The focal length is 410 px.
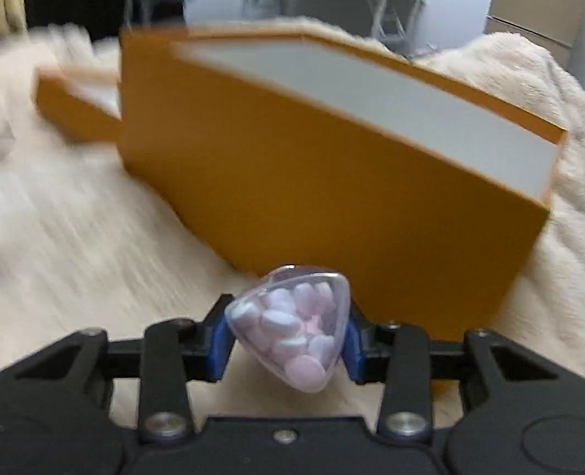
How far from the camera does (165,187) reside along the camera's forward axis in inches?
8.98

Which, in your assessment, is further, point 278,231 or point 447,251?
point 278,231

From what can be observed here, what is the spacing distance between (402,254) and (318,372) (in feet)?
0.229

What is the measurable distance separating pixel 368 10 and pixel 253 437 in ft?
6.359

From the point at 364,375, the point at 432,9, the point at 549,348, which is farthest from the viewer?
the point at 432,9

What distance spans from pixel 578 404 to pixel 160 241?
0.625 ft

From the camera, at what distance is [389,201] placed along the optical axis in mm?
146

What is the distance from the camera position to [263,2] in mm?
1866

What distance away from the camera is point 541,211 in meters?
0.112

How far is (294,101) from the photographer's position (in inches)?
6.01

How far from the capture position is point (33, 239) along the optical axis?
16.0 cm

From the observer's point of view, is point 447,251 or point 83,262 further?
point 83,262

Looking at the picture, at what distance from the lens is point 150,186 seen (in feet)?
0.768

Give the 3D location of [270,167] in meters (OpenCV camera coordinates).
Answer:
(-0.010, -0.030, 0.175)

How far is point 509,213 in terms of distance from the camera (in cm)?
11.9

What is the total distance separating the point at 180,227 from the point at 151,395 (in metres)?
0.168

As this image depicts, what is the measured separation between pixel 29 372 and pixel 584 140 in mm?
552

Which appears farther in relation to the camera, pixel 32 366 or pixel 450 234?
pixel 450 234

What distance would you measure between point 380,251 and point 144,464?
0.126 meters

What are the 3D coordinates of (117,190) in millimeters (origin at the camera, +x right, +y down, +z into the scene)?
(-97, -25, 213)

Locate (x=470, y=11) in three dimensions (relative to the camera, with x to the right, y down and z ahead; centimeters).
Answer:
(78.7, -97.4, 147.0)

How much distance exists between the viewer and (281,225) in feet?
0.606

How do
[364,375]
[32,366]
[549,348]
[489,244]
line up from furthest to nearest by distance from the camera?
[549,348]
[489,244]
[364,375]
[32,366]
